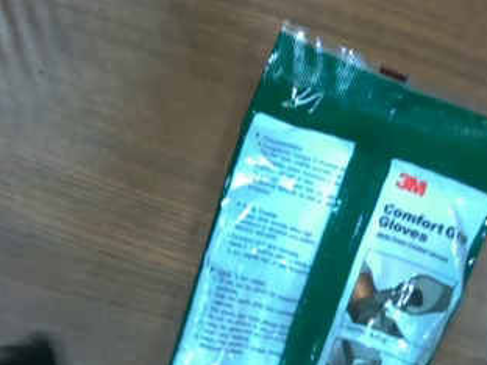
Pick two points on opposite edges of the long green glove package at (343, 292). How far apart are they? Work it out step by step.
Actual size ≈ 12.6 cm
Edges: (210, 239), (442, 331)
Apparent size = √((442 − 210)² + (331 − 239)²) = 250 px
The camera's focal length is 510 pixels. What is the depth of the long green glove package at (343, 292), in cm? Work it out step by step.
Distance = focal length × actual size / apparent size = 510 × 12.6 / 250 = 25.7 cm
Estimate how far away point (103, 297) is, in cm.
24.9
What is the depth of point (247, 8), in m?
0.258
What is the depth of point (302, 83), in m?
0.249
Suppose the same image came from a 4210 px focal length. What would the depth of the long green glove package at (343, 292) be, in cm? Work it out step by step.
Distance = focal length × actual size / apparent size = 4210 × 12.6 / 250 = 212.2 cm
